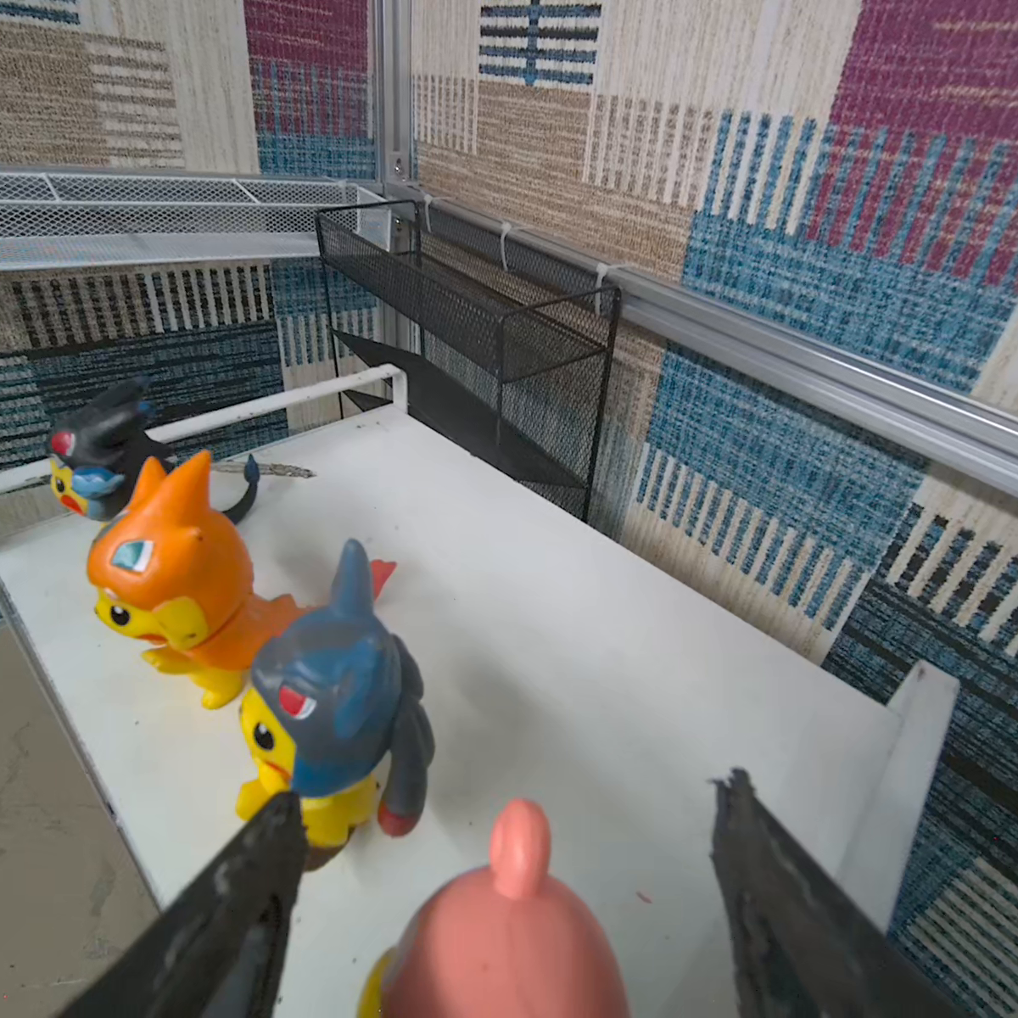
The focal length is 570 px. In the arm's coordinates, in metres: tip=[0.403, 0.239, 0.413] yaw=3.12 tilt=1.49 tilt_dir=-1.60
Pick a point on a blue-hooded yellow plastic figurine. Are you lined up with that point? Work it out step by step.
Blue-hooded yellow plastic figurine: pixel (334, 694)
Going straight down, the gripper lands at: (503, 829)
Offset right in the image: about -0.035 m
Offset up in the image: about 0.027 m
Image right, in the arm's axes = (cos(yaw), sin(yaw)) = (cos(3.12), sin(3.12)) = (-1.000, 0.022)
Image up, in the arm's axes = (-sin(yaw), cos(yaw)) = (-0.022, -1.000)
Move = offset right * image right + offset up * image up = -0.035 * (-1.000, 0.022) + 0.027 * (-0.022, -1.000) = (0.034, -0.028) m
New position = tip + move = (0.403, 0.239) + (0.034, -0.028) = (0.437, 0.211) m
Distance to move = sqrt(0.034^2 + (-0.028)^2) = 0.044 m
Lined up (within 0.02 m)? 0.044 >= 0.02, so no
